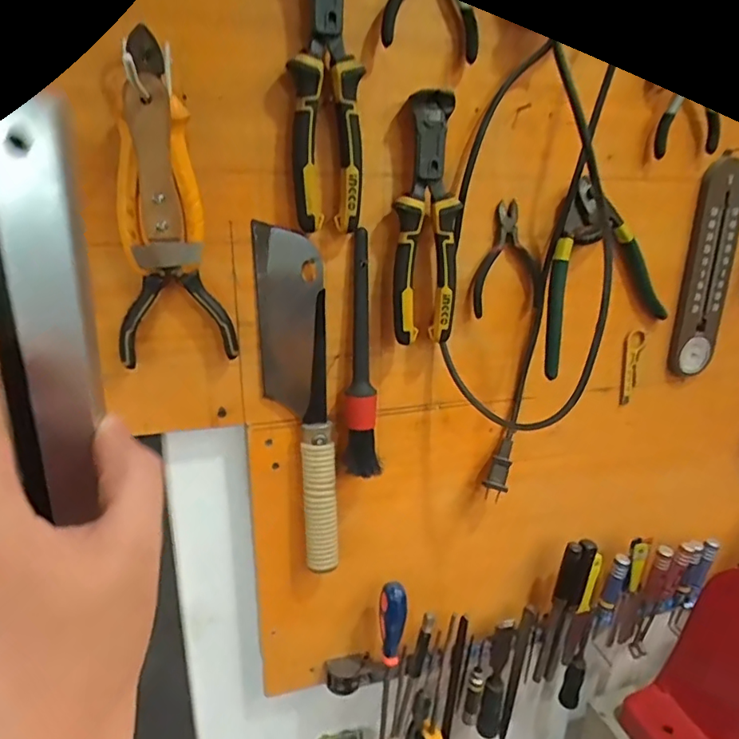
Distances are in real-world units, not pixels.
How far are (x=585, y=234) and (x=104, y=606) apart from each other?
0.51 metres

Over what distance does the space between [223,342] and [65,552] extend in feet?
0.92

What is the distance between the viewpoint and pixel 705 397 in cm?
67.6

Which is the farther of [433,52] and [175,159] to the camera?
[433,52]

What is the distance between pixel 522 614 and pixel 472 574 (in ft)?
0.26

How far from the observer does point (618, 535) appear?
71.5cm

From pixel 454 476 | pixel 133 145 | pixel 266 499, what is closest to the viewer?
pixel 133 145

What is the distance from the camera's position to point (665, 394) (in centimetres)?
65.3

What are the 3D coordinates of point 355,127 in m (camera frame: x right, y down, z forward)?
(-0.011, -0.192, 0.441)

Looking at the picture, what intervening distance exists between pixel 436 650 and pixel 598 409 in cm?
33.7

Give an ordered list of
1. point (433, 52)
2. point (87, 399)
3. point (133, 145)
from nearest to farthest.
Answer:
point (87, 399), point (133, 145), point (433, 52)

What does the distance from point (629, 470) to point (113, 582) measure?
2.056 feet

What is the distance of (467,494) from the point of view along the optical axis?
630mm

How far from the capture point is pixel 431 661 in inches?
25.77

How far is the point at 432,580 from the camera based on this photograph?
64.5 centimetres

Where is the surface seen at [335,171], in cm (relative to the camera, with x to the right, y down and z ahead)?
(-2.8, -16.6, 46.4)

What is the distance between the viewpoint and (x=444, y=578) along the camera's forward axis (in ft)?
2.13

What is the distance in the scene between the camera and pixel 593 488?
0.68m

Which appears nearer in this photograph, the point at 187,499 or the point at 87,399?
the point at 87,399

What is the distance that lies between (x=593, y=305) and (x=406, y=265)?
21.1 cm

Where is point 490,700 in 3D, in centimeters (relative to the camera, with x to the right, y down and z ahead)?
(15.3, 41.9, 70.3)

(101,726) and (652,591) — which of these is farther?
(652,591)

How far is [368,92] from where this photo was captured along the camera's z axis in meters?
0.46
